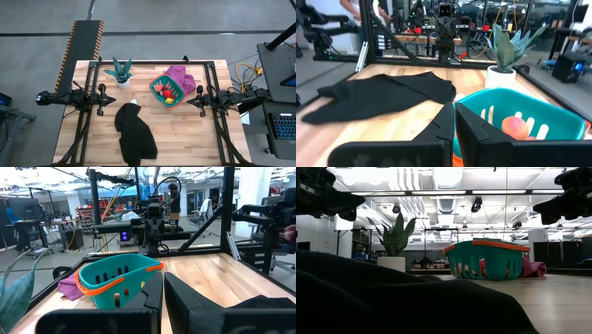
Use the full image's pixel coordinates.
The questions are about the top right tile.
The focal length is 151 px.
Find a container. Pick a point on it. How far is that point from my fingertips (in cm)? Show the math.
Where the fingertips would meet: at (457, 108), depth ≈ 10.9 cm
Container: at (527, 116), depth ≈ 32.0 cm
Ahead = object depth - fingertip depth = 32.0 - 10.9 = 21.1 cm
Right of the fingertips ≈ 17.0 cm
Down from the fingertips ≈ 5.4 cm
Straight-line distance = √(ahead² + right² + down²) = √(21.1² + 17.0² + 5.4²) = 27.6 cm
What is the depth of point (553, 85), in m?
2.73
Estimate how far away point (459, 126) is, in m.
0.09
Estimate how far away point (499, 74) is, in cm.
49.6
